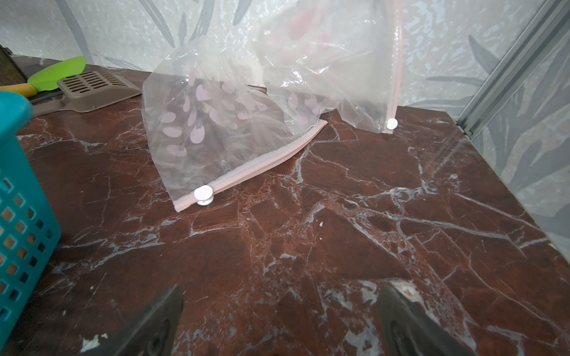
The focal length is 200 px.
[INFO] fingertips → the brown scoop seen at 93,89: 39.5 cm.
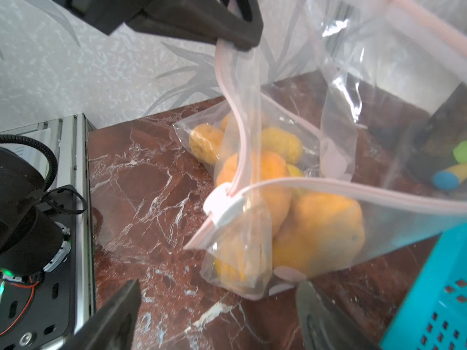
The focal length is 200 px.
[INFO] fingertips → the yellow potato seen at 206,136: 24.3 cm.
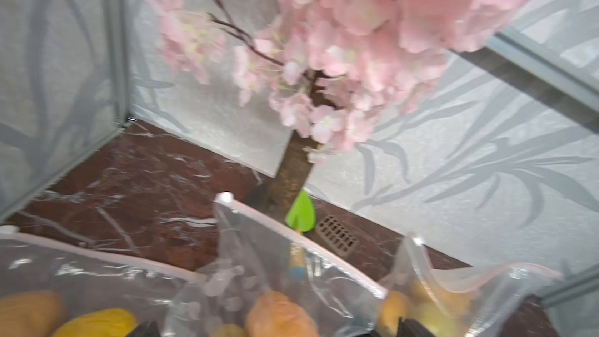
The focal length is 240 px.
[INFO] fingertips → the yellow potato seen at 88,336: 24.4 cm.
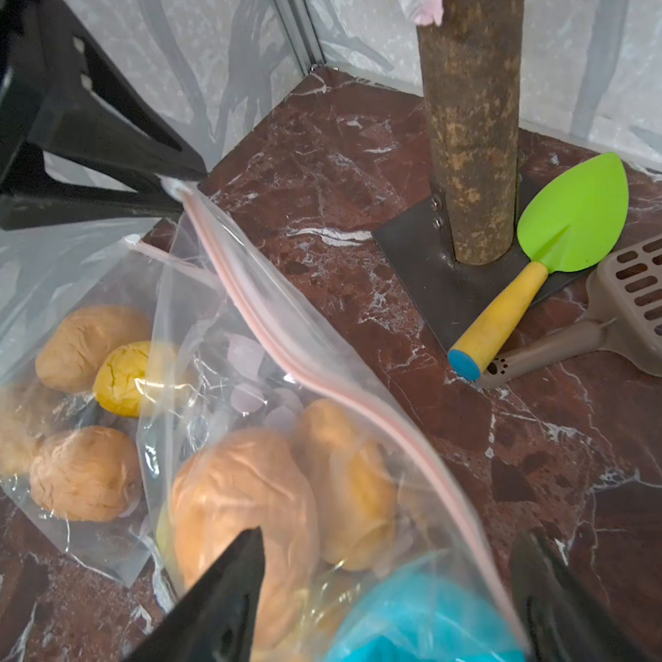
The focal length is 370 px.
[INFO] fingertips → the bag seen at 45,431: 34.2 cm.
